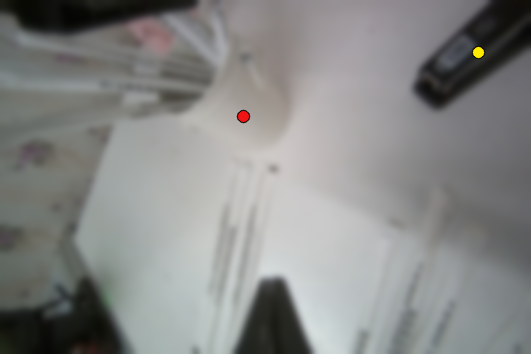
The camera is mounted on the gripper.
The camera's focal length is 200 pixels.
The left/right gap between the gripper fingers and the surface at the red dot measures 2.5 cm to the left.
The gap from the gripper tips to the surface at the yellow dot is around 20.1 cm.
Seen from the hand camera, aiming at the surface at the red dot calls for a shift up.
